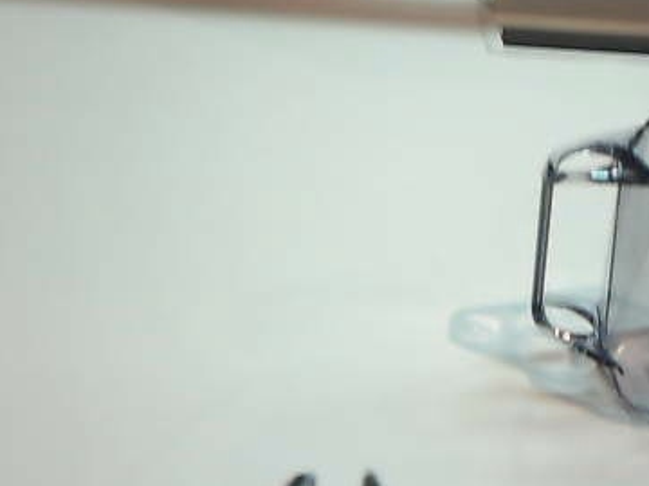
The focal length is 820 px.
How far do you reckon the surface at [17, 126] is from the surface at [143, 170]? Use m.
distance from the surface at [17, 126] to the surface at [143, 170] is roughly 0.092 metres

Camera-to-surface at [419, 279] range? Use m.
The estimated depth of the surface at [419, 279] from the camera is 0.381 metres.

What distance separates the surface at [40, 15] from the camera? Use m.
Seen from the camera, the surface at [40, 15] lies at a depth of 0.654 metres.

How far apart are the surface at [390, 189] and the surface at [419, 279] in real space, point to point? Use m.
A straight line from the surface at [390, 189] to the surface at [419, 279] would be 0.082 metres long.

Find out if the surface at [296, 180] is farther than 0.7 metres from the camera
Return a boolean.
false

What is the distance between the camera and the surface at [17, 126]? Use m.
The camera's distance to the surface at [17, 126] comes out to 0.499 metres.

